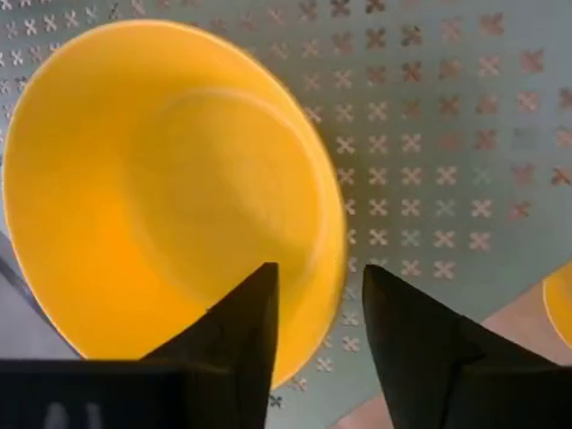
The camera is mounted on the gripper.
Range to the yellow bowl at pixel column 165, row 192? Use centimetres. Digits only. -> 15.4
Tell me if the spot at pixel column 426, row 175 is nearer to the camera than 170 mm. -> Yes.
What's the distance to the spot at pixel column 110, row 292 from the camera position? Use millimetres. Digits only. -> 146
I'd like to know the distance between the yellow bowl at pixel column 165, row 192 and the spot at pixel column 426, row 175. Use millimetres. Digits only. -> 98
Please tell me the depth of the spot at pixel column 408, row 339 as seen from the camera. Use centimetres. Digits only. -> 7.6
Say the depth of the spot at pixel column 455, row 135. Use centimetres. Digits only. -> 12.4
